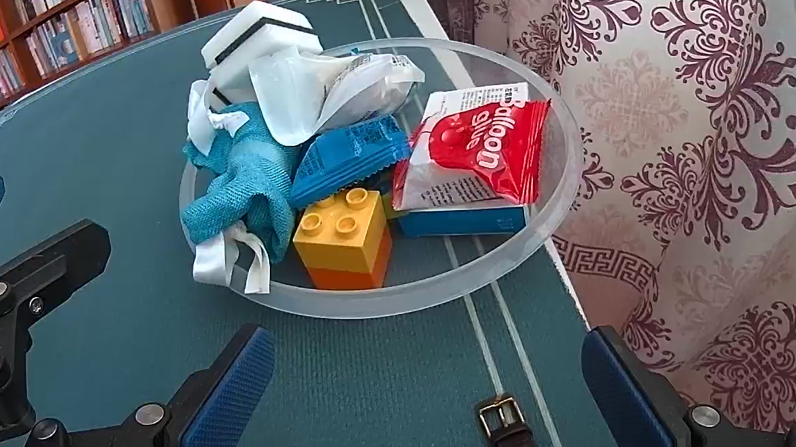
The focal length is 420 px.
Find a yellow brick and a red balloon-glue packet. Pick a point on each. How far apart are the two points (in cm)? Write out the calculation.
Yellow brick: pixel (340, 230), depth ≈ 16.3 cm
Red balloon-glue packet: pixel (475, 145), depth ≈ 17.0 cm
Offset across the image ≈ 6.5 cm
Depth offset = 17.0 - 16.3 = 0.7 cm
Straight-line distance = √(offset across the image² + depth offset²) = √(6.5² + 0.7²) = 6.5 cm
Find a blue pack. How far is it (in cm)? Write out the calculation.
Position in the image: (340, 157)
Opposite edges: (293, 181), (400, 128)
Apparent span = √((400 - 293)² + (181 - 128)²) = 119 px
Physical span ≈ 5.1 cm
Depth = focal length · physical span / apparent span = 420 · 5.1 / 119 = 18.0 cm
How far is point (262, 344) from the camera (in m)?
0.10
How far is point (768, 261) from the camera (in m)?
0.15
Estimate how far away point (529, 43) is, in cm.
56.8
